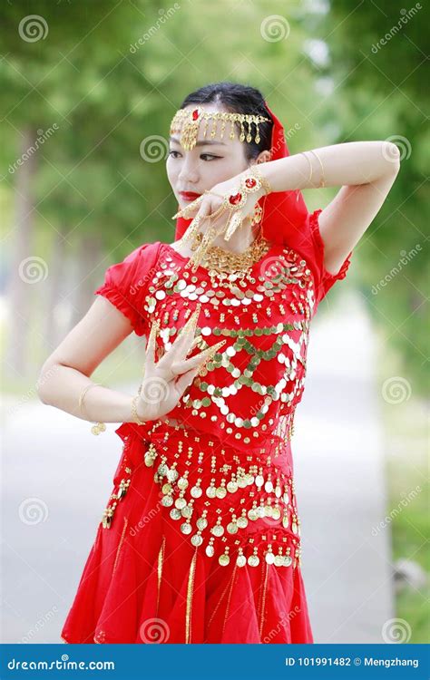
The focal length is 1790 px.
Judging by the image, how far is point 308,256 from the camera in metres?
3.36

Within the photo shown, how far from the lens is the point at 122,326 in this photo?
10.7 feet

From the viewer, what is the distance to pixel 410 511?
9774mm

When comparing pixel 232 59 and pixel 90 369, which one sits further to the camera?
pixel 232 59

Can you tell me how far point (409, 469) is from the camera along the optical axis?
39.7 feet

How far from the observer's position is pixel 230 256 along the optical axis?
10.8ft

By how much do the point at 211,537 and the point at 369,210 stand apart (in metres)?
0.70

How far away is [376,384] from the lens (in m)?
21.6

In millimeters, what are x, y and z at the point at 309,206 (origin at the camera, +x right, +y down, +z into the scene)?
(828, -1168, 15629)

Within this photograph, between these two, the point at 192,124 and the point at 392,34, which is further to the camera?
the point at 392,34

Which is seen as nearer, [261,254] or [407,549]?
[261,254]

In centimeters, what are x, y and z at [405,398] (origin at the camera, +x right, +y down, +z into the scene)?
(170, 52, 1597)

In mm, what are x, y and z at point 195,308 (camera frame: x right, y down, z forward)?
(-34, -55, 3153)

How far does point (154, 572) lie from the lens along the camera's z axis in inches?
123

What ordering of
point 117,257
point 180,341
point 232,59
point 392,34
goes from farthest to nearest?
point 117,257, point 232,59, point 392,34, point 180,341

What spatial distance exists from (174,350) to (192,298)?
277 millimetres

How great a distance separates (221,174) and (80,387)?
1.49 ft

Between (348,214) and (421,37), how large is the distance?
12.9 feet

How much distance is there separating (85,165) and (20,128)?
695 mm

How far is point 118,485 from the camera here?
10.8 ft

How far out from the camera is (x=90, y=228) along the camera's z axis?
1771 cm

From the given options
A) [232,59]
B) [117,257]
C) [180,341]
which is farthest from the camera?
[117,257]

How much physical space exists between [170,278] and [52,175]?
46.1 feet
